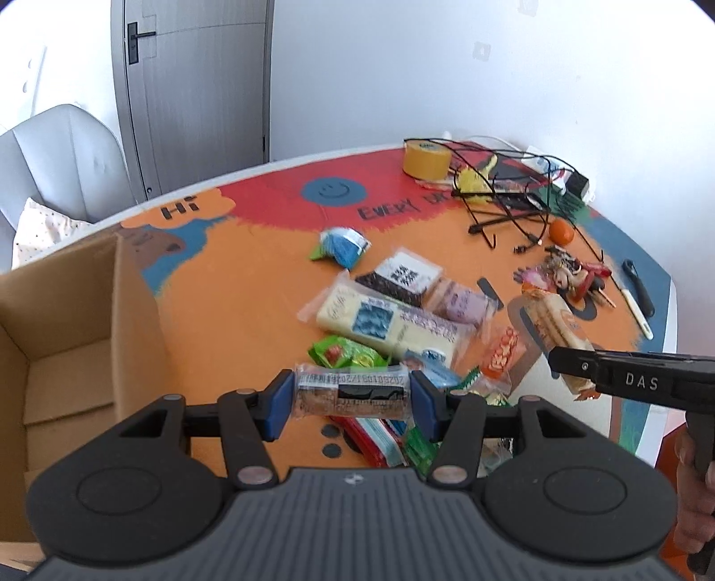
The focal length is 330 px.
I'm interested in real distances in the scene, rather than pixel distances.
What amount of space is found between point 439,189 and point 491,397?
0.39 metres

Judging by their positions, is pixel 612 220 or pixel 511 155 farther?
pixel 511 155

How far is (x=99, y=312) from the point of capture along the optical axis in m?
0.22

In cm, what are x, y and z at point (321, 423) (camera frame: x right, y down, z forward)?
(-2.3, 9.0, 23.1)

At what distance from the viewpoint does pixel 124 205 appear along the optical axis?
0.71 m

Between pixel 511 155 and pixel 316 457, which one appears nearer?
pixel 316 457

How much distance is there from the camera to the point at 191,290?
0.31 meters

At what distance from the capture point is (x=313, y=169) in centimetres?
52.2

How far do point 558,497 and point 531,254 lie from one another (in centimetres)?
44.1

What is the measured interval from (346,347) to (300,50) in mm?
1641

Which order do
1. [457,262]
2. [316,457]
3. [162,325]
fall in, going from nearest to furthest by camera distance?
[316,457]
[162,325]
[457,262]

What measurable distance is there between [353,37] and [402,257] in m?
1.19

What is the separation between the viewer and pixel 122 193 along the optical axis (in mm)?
693

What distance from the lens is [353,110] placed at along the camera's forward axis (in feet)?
3.92

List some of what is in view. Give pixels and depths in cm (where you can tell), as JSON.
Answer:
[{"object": "clear-wrapped brown snack bar", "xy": [353, 393]}, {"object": "open cardboard box", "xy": [67, 322], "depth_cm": 20.9}, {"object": "grey chair", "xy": [63, 152]}]

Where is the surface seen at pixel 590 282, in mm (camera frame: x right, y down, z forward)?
(303, -21, 342)

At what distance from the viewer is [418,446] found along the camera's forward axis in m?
0.19

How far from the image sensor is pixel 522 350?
0.973 ft
